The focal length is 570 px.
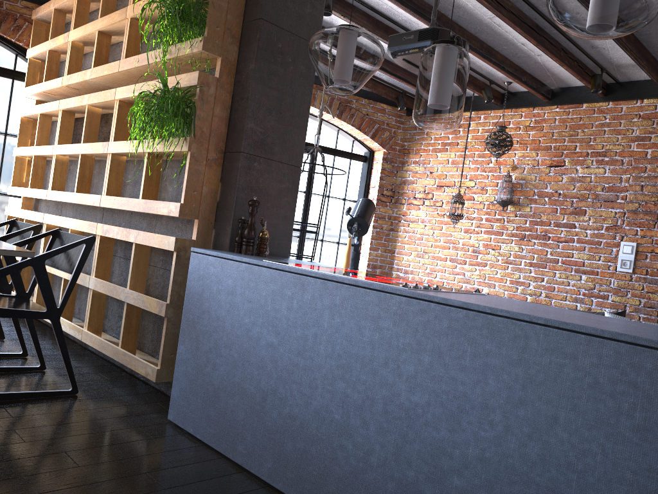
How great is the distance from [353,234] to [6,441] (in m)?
3.59

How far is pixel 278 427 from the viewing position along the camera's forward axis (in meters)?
2.16

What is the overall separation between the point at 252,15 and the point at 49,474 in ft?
7.39

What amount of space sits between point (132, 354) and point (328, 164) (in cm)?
4173

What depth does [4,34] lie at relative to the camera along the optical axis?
15.8 ft

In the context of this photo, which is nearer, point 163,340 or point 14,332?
point 163,340

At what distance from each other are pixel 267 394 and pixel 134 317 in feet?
4.25

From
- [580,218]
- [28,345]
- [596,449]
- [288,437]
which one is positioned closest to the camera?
[596,449]

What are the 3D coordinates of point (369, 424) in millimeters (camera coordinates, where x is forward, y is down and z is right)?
(1853, 564, 133)

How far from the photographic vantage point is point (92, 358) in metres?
3.68

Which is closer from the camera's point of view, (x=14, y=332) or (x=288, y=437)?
(x=288, y=437)

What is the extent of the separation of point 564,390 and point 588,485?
0.73 ft

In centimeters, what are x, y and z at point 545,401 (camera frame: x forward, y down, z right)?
(146, 38, 55)

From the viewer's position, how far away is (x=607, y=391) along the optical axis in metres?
1.36

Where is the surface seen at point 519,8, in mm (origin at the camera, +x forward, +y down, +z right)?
(3893, -1656, 1302)

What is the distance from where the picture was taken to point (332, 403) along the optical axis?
1.98m

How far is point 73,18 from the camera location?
4131mm

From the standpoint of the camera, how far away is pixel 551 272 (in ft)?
17.6

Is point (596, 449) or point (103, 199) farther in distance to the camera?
point (103, 199)

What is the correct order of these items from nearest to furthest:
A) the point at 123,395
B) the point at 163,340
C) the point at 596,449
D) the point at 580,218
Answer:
the point at 596,449 → the point at 163,340 → the point at 123,395 → the point at 580,218

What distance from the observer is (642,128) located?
16.1ft

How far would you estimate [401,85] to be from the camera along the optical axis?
240 inches

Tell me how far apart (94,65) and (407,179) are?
3.81m
